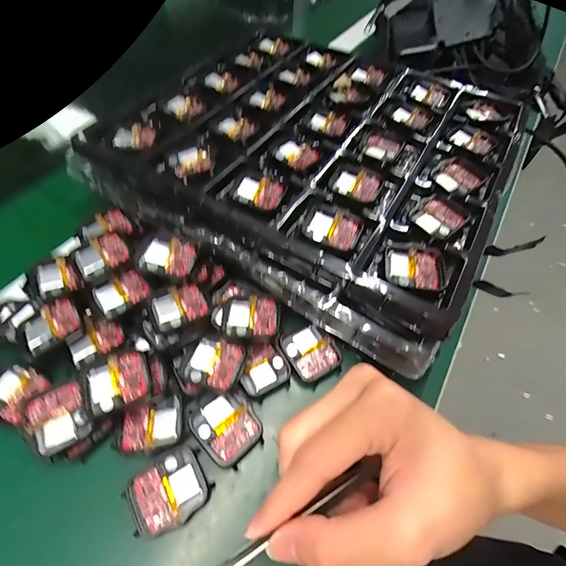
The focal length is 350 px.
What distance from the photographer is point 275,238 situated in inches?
9.71

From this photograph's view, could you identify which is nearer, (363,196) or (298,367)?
(298,367)

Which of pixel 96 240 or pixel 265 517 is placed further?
pixel 96 240

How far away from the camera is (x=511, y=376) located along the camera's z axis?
1067mm

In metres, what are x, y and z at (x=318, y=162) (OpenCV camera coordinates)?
(0.032, -0.106, 0.304)

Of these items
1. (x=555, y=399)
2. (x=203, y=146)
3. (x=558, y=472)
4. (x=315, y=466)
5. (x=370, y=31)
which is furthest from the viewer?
(x=555, y=399)

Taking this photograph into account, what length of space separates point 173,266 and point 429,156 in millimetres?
250

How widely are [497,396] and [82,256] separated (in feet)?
4.093

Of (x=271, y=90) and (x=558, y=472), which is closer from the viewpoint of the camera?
(x=558, y=472)

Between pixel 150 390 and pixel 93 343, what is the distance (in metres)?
0.059

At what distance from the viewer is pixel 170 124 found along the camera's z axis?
12.93 inches

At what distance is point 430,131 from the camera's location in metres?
0.355

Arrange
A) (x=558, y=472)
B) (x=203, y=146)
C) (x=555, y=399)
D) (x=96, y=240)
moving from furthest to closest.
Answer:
(x=555, y=399), (x=203, y=146), (x=96, y=240), (x=558, y=472)

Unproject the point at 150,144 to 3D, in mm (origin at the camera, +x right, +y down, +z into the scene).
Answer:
(-118, -123, 309)

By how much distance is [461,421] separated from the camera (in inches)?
46.14

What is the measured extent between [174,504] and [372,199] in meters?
0.256

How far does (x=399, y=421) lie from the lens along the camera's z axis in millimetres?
165

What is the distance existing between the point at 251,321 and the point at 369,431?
11.8cm

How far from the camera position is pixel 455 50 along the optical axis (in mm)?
461

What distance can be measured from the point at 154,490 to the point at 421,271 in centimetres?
22.4

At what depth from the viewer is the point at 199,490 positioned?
0.211 m

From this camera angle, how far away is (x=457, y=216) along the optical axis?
275 mm

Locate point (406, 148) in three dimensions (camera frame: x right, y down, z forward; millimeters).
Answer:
(120, -130, 335)
